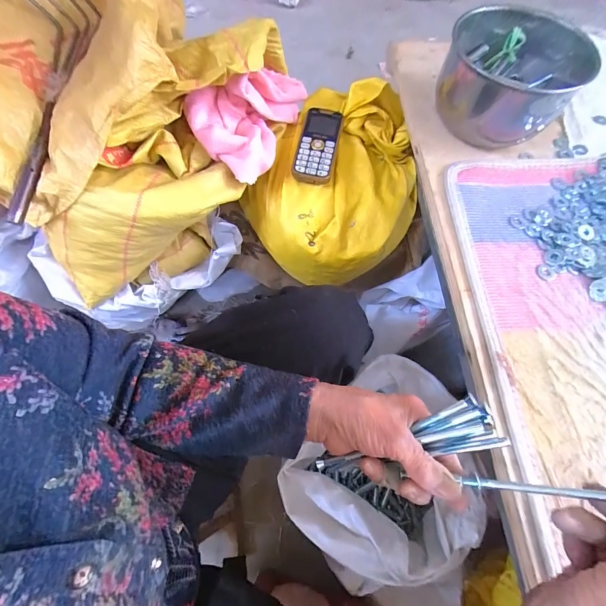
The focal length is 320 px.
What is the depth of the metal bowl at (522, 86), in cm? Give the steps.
Edges: (438, 76), (597, 75)
Actual span parallel to the image plane ≈ 21.0 cm
Apparent span = sqrt((597 - 438)^2 + (76 - 75)^2) = 159 px
Distance = focal length * actual span / apparent span = 320 * 21.0 / 159 = 42.3 cm
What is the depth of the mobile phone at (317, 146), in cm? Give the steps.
Edges: (324, 110), (308, 183)
Actual span parallel to the image plane ≈ 11.1 cm
Apparent span = sqrt((324 - 308)^2 + (183 - 110)^2) = 75 px
Distance = focal length * actual span / apparent span = 320 * 11.1 / 75 = 47.4 cm
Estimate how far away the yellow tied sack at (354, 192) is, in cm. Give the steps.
Edges: (328, 88), (328, 284)
Actual span parallel to the image plane ≈ 31.3 cm
Apparent span = 284 - 88 = 196 px
Distance = focal length * actual span / apparent span = 320 * 31.3 / 196 = 51.1 cm
